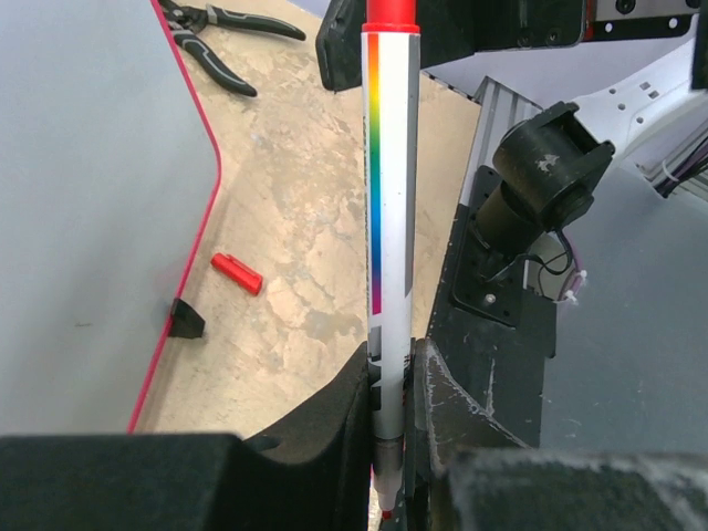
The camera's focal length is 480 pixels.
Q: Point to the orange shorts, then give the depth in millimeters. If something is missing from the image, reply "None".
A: None
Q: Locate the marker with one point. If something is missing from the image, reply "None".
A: (392, 199)
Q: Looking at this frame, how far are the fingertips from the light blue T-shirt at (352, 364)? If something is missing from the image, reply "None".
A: None
